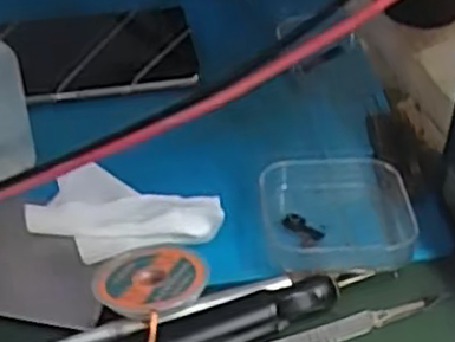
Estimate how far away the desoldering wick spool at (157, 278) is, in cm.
33.1
